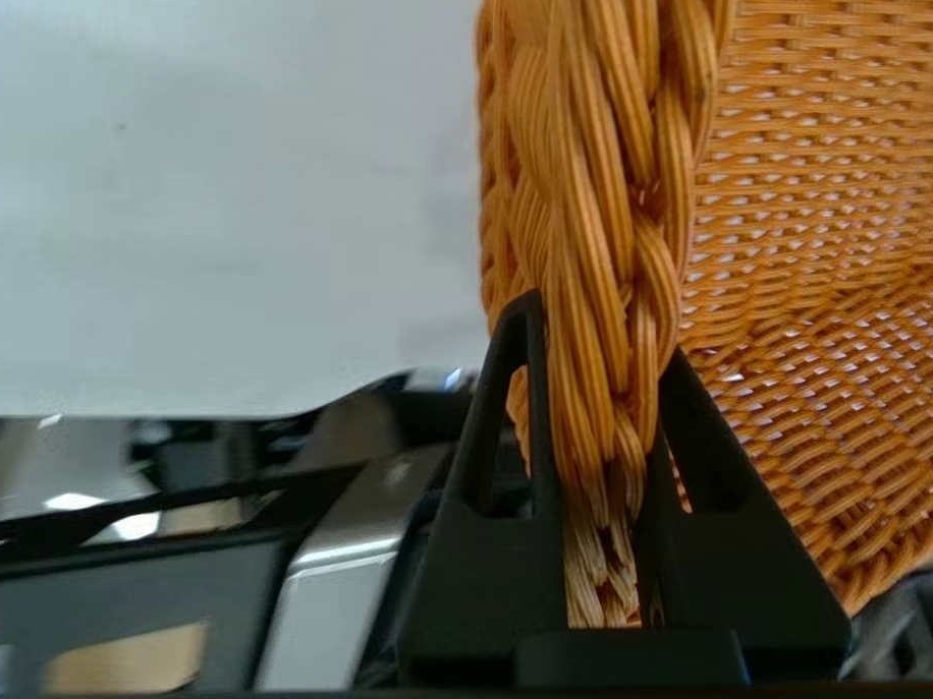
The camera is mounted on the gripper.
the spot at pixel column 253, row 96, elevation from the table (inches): 0.0
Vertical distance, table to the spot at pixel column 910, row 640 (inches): 5.2
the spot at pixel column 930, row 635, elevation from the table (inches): 5.5
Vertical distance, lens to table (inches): 8.7
